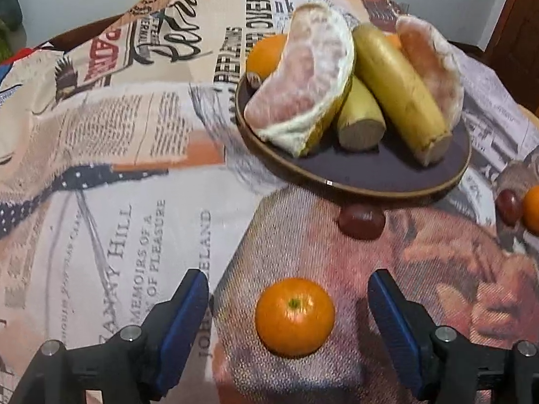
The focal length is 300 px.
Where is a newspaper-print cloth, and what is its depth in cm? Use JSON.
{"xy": [95, 177], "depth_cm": 16.1}
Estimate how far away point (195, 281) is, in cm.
10.6
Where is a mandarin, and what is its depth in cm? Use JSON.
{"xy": [295, 317], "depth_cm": 10.9}
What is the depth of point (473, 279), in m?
0.145
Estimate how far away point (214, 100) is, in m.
0.220
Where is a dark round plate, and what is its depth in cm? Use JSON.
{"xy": [390, 177], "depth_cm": 19.1}
